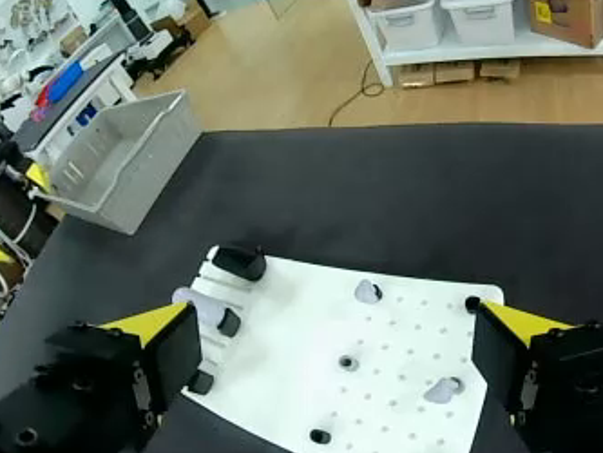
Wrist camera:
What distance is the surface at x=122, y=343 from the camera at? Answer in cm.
Around 7.7 centimeters

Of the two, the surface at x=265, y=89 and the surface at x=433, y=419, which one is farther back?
The surface at x=265, y=89

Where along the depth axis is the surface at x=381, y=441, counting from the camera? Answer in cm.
Around 23.0 centimeters

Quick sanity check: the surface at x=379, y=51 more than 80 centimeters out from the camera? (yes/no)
Yes

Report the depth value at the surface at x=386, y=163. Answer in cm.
Around 38.5 centimeters

